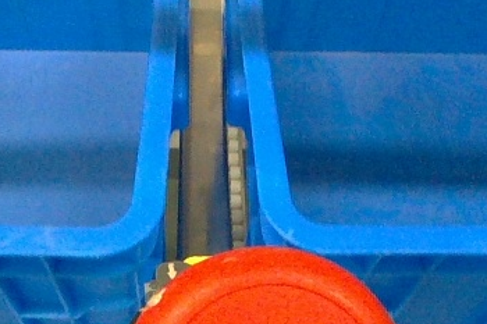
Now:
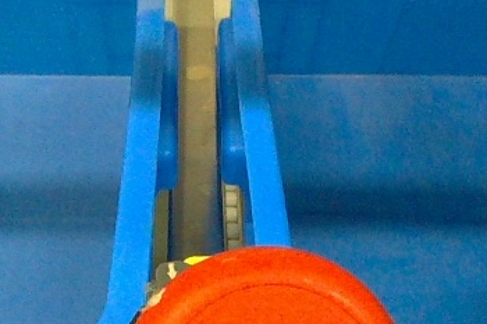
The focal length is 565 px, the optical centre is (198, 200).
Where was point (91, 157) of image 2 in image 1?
[108, 122]
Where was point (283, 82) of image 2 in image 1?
[282, 58]
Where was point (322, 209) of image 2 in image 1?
[317, 168]
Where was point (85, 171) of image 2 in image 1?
[103, 134]
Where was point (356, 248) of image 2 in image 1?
[348, 202]
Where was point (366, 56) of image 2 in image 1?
[359, 34]
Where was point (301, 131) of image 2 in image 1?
[299, 101]
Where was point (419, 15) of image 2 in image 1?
out of view
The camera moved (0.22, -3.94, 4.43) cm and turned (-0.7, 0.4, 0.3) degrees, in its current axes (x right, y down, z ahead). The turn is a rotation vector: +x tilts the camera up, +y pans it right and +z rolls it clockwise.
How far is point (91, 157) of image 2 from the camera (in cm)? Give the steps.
Same point in image 1: (108, 122)
Lens distortion: small
Without the rotation = (108, 122) rotated by (0.7, -0.4, -0.3) degrees = (103, 115)
Disparity in y = 115 − 157 = -42 px
Pixels from centre = 115 − 200 = -85 px
Depth = (focal length × move down − pixels from centre × move ahead) ÷ disparity = (565 × (-3.94) − (-85) × 4.43) ÷ (-42) = (-2226.1 − (-376.55)) ÷ (-42) = -1849.55 ÷ (-42) = 44.0 cm
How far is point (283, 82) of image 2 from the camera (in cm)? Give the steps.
Same point in image 1: (282, 58)
Lens distortion: small
Without the rotation = (282, 58) rotated by (0.7, -0.4, -0.3) degrees = (277, 50)
Disparity in y = 50 − 82 = -32 px
Pixels from centre = 50 − 200 = -150 px
Depth = (focal length × move down − pixels from centre × move ahead) ÷ disparity = (565 × (-3.94) − (-150) × 4.43) ÷ (-32) = (-2226.1 − (-664.5)) ÷ (-32) = -1561.6 ÷ (-32) = 48.8 cm
